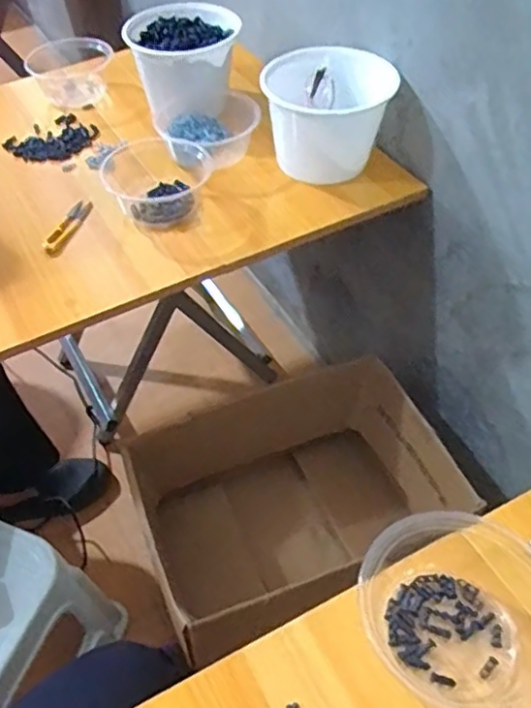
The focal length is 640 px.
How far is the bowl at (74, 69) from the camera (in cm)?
107.1
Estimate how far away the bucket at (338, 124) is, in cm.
86.4
